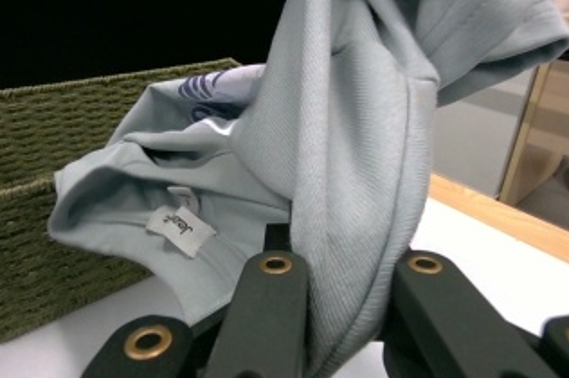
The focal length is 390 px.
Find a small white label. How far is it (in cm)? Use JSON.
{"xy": [179, 227], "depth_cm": 16.0}
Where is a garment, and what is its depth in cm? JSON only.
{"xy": [389, 45], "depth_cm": 10.5}
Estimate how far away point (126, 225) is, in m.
0.169
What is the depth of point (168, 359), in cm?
5.3
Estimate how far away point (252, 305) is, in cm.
6.1
